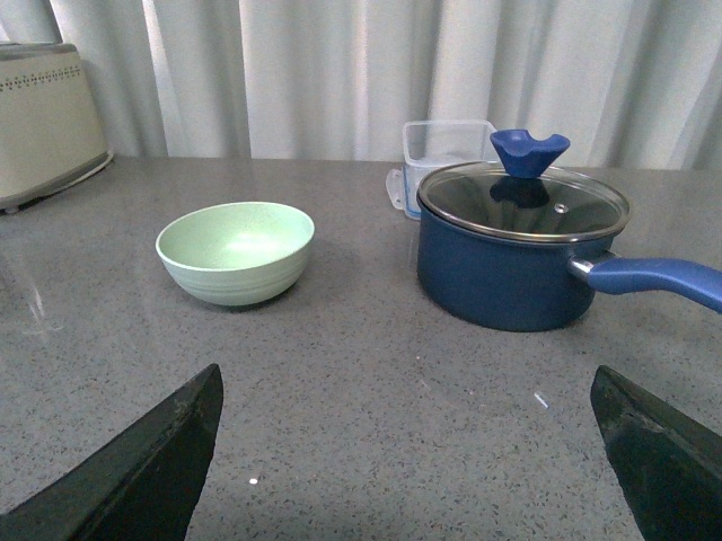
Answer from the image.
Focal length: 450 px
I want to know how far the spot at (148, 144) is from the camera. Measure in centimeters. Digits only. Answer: 80.5
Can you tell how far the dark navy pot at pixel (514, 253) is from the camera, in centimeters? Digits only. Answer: 31.9
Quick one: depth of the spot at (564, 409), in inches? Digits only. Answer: 11.5
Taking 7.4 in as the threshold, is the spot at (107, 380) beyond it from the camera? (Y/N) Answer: Y
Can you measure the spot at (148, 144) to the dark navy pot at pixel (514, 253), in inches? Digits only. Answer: 28.6
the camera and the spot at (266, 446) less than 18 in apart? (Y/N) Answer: Y
